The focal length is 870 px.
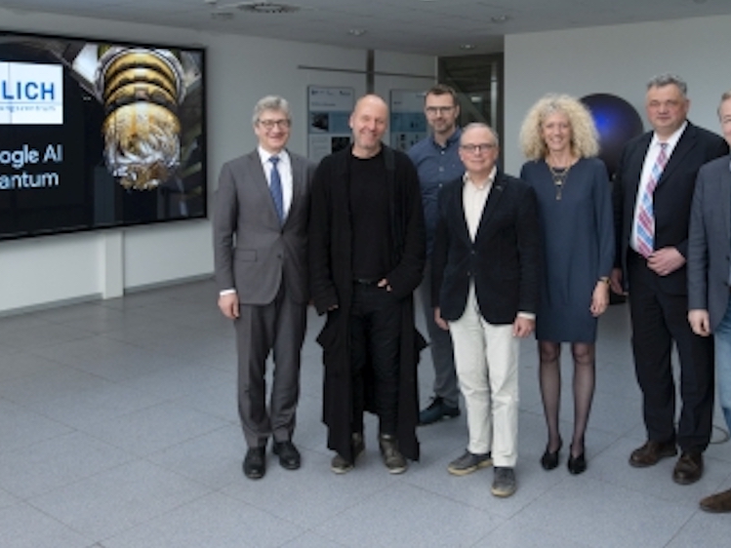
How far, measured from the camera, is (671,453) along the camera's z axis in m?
3.83

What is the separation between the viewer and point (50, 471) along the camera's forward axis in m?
3.77

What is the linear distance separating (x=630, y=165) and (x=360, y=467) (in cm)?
174

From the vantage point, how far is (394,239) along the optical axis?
3.51 meters

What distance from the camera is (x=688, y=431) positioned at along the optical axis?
362cm

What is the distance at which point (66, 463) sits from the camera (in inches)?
152

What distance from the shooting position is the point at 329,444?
12.2 ft

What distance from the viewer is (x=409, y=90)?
11.3 m

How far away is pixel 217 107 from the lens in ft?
29.0

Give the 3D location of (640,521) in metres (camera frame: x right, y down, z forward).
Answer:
(1.02, 0.92, 3.22)

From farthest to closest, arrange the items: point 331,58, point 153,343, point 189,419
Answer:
point 331,58 > point 153,343 > point 189,419

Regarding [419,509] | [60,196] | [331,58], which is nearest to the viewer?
[419,509]

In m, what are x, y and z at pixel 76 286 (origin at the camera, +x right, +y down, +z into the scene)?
(-2.59, 0.11, 7.75)

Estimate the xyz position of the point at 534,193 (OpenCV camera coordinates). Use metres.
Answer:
(0.66, -0.32, 3.39)

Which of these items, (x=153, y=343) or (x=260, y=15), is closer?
(x=153, y=343)

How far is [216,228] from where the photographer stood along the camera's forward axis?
11.7ft

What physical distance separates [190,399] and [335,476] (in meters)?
1.44

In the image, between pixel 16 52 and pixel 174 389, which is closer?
pixel 174 389

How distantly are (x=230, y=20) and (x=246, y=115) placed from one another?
147 cm

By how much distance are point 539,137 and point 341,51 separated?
7.09 metres

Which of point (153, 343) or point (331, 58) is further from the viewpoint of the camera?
point (331, 58)

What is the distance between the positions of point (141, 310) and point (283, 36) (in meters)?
3.43

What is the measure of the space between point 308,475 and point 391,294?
2.85 feet
